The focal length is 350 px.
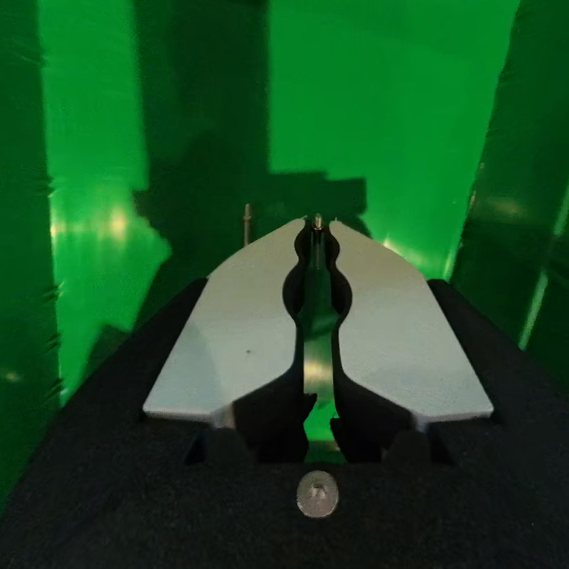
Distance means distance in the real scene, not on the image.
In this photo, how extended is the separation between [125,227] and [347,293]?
0.357 ft

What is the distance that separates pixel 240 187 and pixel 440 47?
0.103m

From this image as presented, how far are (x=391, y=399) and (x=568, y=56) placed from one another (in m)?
0.136

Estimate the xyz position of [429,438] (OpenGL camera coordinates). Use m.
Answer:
(0.025, -0.026, -0.061)

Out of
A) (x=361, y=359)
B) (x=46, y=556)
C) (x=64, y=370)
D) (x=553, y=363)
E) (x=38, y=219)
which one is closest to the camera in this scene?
(x=46, y=556)

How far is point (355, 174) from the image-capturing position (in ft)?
0.496

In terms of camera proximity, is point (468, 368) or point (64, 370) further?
point (64, 370)

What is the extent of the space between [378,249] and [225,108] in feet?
0.288

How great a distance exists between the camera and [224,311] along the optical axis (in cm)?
8.7

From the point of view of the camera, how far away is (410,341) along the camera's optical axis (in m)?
0.075

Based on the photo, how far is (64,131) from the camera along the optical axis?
0.459ft

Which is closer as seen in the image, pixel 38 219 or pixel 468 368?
pixel 468 368

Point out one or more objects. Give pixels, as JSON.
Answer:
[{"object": "thin metal screw", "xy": [317, 223]}]

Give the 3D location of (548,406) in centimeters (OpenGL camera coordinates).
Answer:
(4.8, -2.2, -6.1)

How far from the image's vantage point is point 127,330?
17.4 centimetres

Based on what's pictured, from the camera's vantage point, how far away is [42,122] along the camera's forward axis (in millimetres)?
136

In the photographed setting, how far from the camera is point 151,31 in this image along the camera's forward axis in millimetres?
128

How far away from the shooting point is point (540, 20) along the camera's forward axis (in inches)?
4.63
